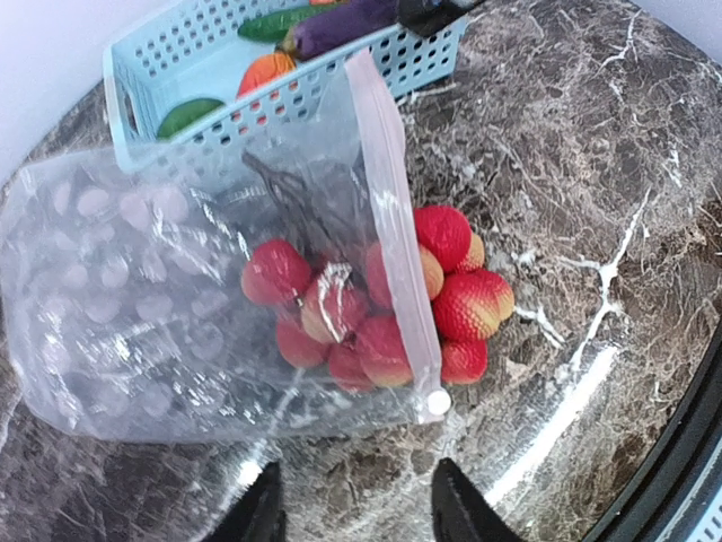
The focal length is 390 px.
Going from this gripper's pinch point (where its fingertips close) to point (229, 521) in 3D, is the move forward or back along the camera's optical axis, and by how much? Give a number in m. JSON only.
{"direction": "back", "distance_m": 0.029}

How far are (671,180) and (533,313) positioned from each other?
19.9 centimetres

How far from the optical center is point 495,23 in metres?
0.340

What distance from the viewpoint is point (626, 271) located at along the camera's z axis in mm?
241

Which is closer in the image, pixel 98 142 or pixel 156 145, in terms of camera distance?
pixel 156 145

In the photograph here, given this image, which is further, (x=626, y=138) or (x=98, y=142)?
(x=98, y=142)

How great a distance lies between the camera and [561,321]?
23.8cm

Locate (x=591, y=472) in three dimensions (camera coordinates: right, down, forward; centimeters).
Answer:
(16.2, 13.4, 20.1)

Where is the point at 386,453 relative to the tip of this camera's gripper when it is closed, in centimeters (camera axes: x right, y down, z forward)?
(2.0, 6.1, 13.5)

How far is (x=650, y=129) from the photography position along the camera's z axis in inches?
10.90

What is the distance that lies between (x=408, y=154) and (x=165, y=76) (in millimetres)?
288

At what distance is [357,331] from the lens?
19.7cm

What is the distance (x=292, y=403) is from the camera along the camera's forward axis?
0.803ft

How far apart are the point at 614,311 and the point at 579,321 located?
0.103 ft

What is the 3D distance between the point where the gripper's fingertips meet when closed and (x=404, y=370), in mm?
98

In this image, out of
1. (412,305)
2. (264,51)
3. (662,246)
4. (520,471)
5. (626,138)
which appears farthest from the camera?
(264,51)

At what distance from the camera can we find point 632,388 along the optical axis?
8.43 inches

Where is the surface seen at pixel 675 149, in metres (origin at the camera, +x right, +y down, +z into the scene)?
(0.310, -0.117, 0.267)

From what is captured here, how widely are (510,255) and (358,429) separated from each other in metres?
0.157

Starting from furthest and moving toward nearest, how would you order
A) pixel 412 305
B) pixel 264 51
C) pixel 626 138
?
pixel 264 51, pixel 626 138, pixel 412 305

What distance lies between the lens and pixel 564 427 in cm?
21.5

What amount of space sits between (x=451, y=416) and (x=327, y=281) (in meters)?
0.119

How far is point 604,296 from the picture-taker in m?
0.238

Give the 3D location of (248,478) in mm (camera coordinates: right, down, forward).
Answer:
(-70, 140, 231)

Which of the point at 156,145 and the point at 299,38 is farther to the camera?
the point at 299,38

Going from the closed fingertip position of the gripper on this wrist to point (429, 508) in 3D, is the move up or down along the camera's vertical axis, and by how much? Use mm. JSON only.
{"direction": "down", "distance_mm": 96}
